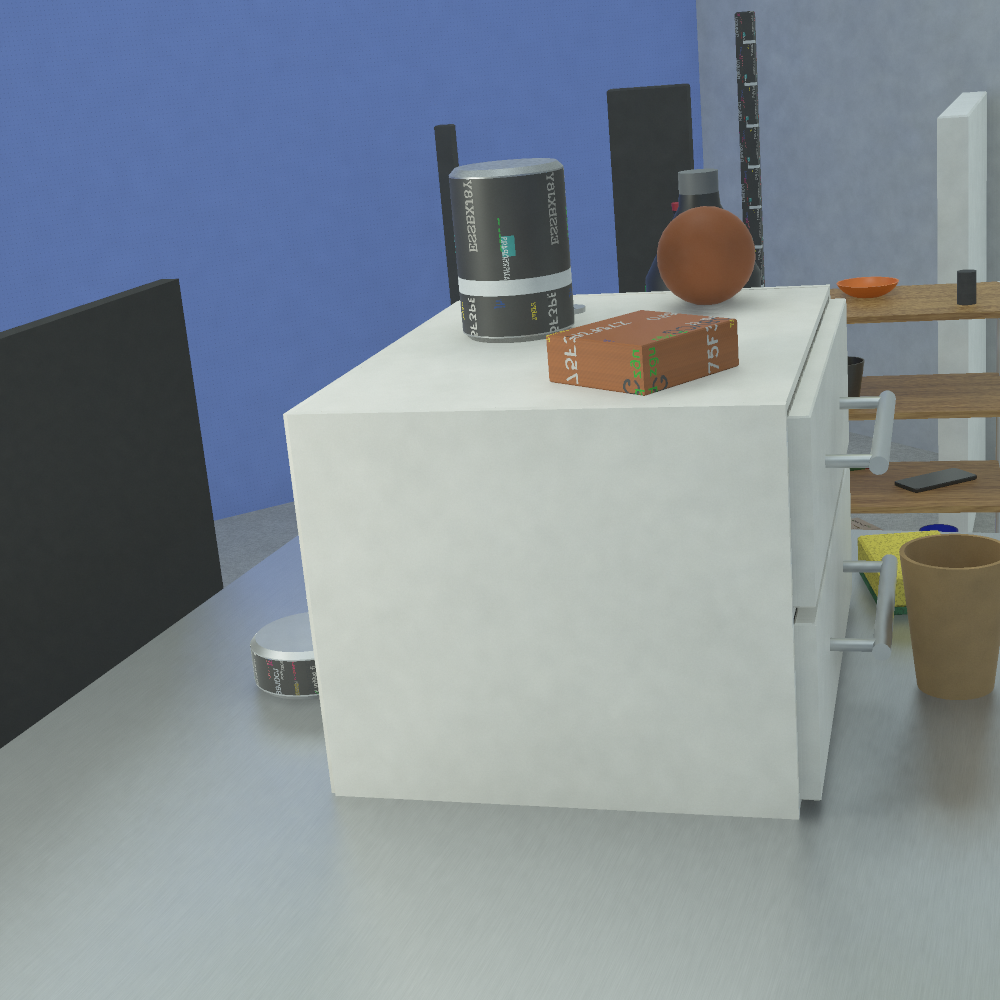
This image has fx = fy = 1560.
1. Looking at this photo, is the point at column 865, row 613 farther from the camera than the cup at column 953, row 612? Reply YES or NO.
YES
2. Determine the distance from the box at column 642, row 351 to the cup at column 953, row 612.
28.3 cm
3. Need depth of the ball at column 706, row 255 from the camera.
103.3 cm
4. In this picture, how far from the camera is the box at column 642, row 351?
82.6 cm
5. For the point at column 584, row 206 and the point at column 558, row 789, which is farther from the camera?
The point at column 584, row 206
6. how far away is the can at column 512, row 249 from the camera in this shot
98.3 cm
7. Of the point at column 583, row 805 and the point at column 343, row 366, which has the smaller depth?
The point at column 583, row 805
8. Find the distance between the point at column 312, row 383 and the camera.
457.1 cm
